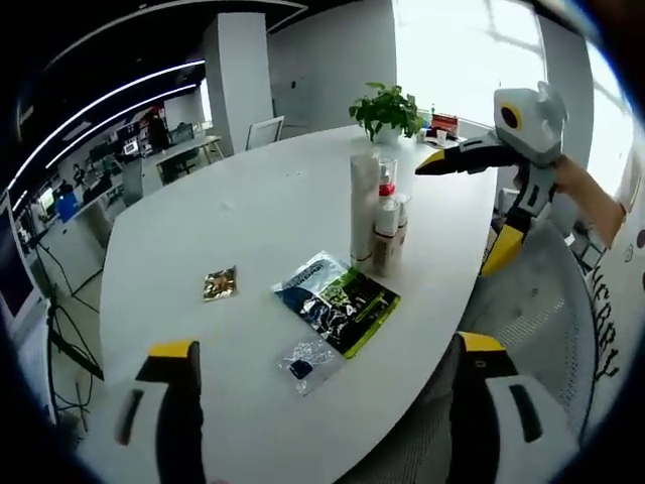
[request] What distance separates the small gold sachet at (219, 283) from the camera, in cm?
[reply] 32.7 cm
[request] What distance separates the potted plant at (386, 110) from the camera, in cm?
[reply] 84.2 cm
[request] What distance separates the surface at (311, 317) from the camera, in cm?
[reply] 27.4 cm
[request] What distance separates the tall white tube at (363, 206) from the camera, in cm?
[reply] 25.4 cm
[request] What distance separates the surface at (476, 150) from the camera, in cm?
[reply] 18.2 cm
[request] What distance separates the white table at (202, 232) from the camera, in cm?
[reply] 45.5 cm
